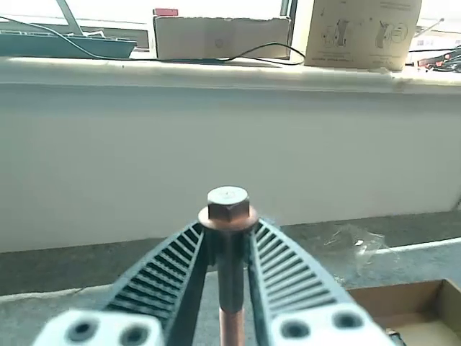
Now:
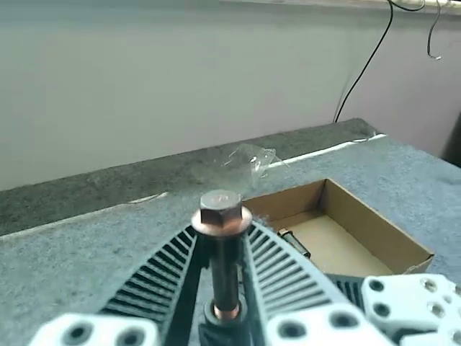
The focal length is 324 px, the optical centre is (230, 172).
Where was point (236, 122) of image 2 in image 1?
[342, 202]
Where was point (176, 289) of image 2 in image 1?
on the gripper
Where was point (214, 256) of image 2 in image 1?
on the gripper
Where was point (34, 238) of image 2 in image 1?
hidden
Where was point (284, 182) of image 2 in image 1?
[393, 273]
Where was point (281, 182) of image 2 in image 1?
[389, 273]
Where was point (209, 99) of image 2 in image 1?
[318, 178]
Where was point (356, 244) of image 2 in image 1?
out of view
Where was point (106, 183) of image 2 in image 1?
hidden
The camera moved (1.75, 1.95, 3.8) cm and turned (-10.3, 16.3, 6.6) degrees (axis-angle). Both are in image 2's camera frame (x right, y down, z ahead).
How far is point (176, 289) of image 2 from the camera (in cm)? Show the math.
Same point in image 1: it moves with the camera, so can't triangulate
Estimated depth: about 8.8 cm
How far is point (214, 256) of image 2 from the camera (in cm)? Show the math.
Same point in image 1: it moves with the camera, so can't triangulate
Estimated depth: about 11.2 cm
